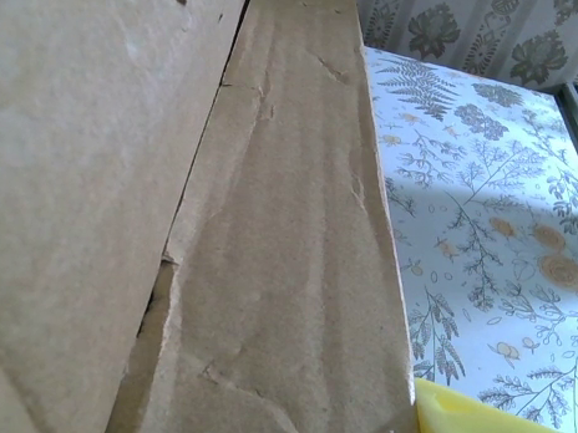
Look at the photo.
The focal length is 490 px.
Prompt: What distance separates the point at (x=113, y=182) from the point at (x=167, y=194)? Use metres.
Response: 0.021 m

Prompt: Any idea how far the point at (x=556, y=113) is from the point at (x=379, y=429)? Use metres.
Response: 0.626 m

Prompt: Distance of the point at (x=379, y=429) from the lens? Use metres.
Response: 0.069 m

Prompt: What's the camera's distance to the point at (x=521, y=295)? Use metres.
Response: 0.349 m

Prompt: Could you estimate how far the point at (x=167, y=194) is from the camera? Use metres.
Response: 0.088 m

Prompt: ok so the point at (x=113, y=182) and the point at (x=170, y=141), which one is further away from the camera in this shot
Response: the point at (x=170, y=141)

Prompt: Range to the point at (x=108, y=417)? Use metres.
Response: 0.063 m

